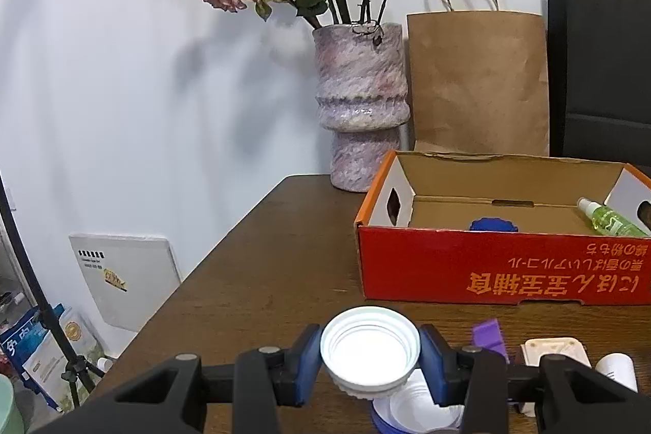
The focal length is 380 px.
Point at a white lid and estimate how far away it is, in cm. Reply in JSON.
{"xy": [370, 351], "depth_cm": 13.8}
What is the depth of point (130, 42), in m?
0.600
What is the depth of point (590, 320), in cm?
27.8
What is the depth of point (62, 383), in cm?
88.8
